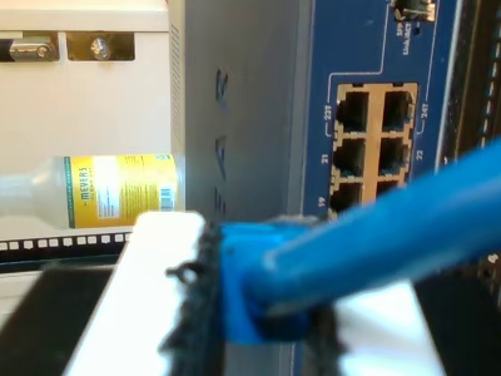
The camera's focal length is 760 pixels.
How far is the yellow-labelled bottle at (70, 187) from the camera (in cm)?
67.3
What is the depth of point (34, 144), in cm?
245.0
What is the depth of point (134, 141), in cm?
255.3
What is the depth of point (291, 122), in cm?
22.4
